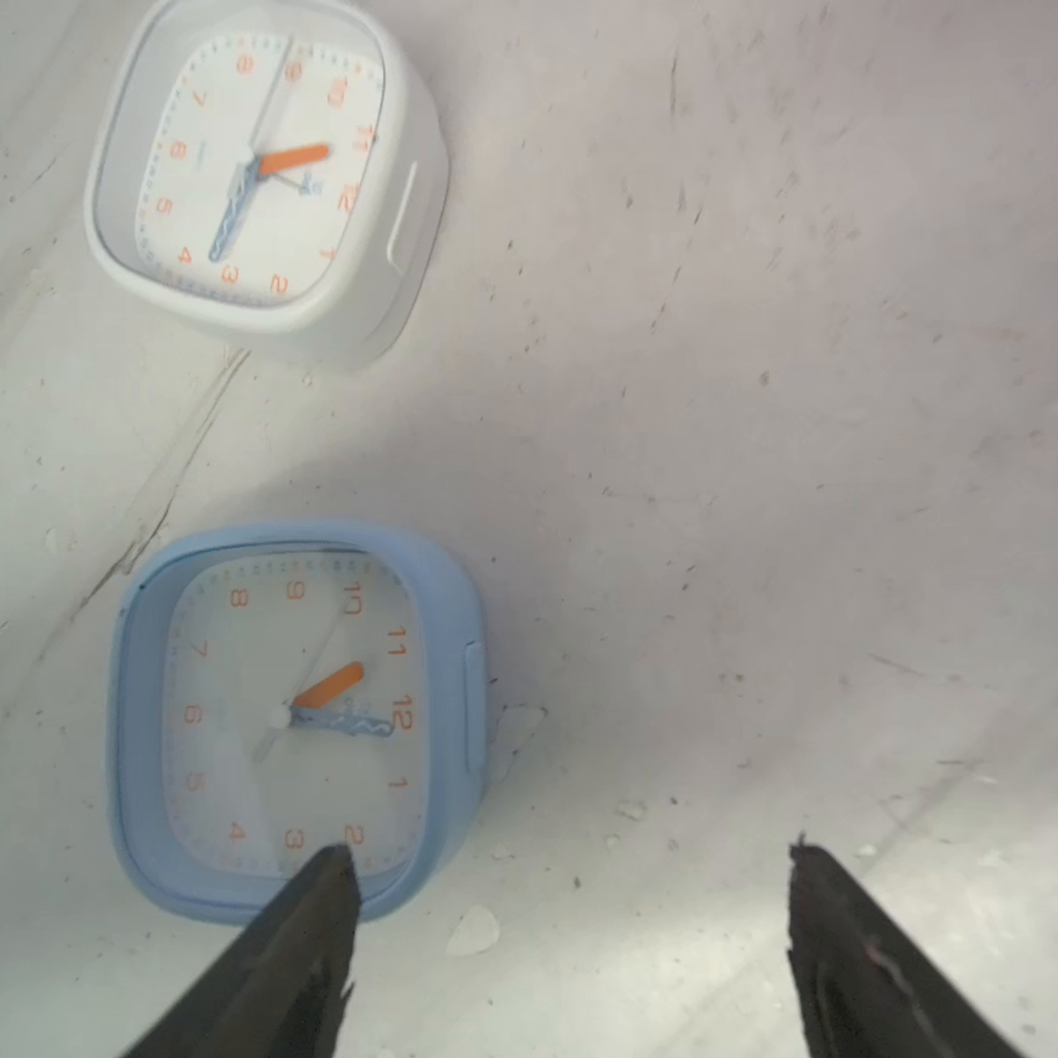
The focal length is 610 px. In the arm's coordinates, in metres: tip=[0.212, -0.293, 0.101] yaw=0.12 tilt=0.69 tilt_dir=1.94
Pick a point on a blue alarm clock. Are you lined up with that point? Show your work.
Blue alarm clock: pixel (295, 724)
Going straight down, the gripper lands at: (632, 791)
Offset right in the picture ≈ -0.083 m
Offset up in the picture ≈ 0.018 m
Picture right, in the arm's axes = (cos(yaw), sin(yaw)) = (cos(0.12), sin(0.12)) = (0.993, 0.120)
Picture up, in the arm's axes = (-sin(yaw), cos(yaw)) = (-0.120, 0.993)
Move = offset right × picture right + offset up × picture up = -0.083 × (0.993, 0.120) + 0.018 × (-0.120, 0.993) = (-0.085, 0.008) m
New position = tip + move = (0.212, -0.293) + (-0.085, 0.008) = (0.127, -0.285) m
Length of the move = √((-0.085)² + 0.008²) = 0.085 m
Lined up (within 0.02 m)? 0.085 ≥ 0.02, so no
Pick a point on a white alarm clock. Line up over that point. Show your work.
White alarm clock: pixel (263, 168)
Going straight down, the gripper lands at: (632, 791)
Offset right in the picture ≈ -0.098 m
Offset up in the picture ≈ 0.164 m
Picture right, in the arm's axes = (cos(yaw), sin(yaw)) = (cos(0.12), sin(0.12)) = (0.993, 0.120)
Picture up, in the arm's axes = (-sin(yaw), cos(yaw)) = (-0.120, 0.993)
Move = offset right × picture right + offset up × picture up = -0.098 × (0.993, 0.120) + 0.164 × (-0.120, 0.993) = (-0.117, 0.151) m
New position = tip + move = (0.212, -0.293) + (-0.117, 0.151) = (0.095, -0.142) m
Length of the move = √((-0.117)² + 0.151²) = 0.191 m
Lined up before the move (within 0.02 m)? 0.191 ≥ 0.02, so no
